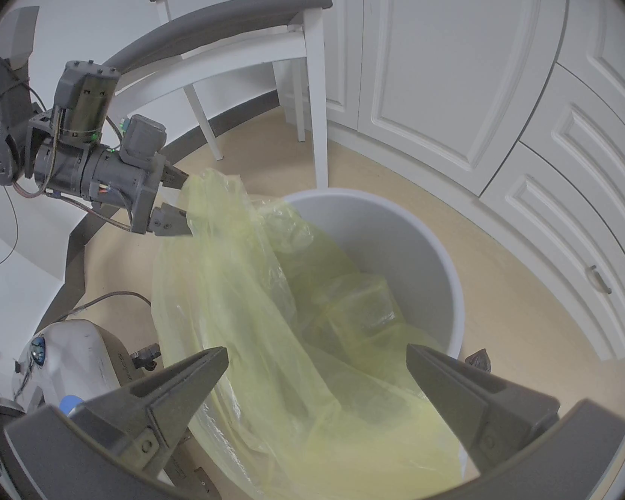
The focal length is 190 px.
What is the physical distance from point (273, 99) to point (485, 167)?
0.99 meters

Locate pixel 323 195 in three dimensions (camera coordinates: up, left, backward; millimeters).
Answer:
(59, -12, -206)

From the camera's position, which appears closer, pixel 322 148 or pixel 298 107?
pixel 322 148

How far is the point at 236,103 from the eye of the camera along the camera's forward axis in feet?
2.45

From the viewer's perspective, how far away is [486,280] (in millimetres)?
374

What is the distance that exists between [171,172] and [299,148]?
0.55m

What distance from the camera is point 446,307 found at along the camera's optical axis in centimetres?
14.7

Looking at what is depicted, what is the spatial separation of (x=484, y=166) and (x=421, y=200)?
0.20 metres

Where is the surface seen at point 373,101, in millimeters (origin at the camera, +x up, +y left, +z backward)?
(401, -164, -439)

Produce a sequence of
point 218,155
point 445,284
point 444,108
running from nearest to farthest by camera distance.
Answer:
point 445,284 → point 444,108 → point 218,155

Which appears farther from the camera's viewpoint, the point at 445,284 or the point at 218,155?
the point at 218,155

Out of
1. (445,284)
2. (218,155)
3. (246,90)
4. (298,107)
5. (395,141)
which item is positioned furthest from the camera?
(246,90)

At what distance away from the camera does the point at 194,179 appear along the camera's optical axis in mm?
181

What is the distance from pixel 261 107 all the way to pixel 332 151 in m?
0.54

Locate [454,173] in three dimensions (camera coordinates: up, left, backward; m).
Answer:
(0.193, -0.359, -0.407)

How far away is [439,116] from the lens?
343mm

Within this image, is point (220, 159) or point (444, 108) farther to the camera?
point (220, 159)

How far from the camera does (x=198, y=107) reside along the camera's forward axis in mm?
487

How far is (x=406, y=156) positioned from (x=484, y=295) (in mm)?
418

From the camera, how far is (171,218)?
0.15 meters

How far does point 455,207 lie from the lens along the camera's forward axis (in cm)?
47.8

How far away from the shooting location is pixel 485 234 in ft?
1.43

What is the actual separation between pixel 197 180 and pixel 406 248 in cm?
23.7
